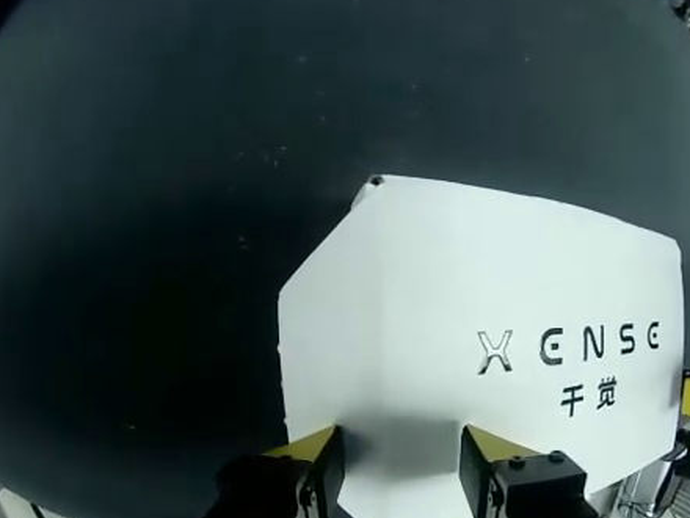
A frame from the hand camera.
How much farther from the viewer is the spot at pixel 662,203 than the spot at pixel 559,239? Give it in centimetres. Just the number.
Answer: 5.7
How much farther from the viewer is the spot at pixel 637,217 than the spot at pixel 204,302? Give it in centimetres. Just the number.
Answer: 3.1
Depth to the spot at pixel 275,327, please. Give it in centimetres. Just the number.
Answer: 14.5
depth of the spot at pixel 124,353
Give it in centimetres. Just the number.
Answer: 13.6
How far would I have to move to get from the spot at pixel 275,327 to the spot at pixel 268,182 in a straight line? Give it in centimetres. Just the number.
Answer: 6.6
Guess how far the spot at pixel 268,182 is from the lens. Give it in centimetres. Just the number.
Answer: 14.9
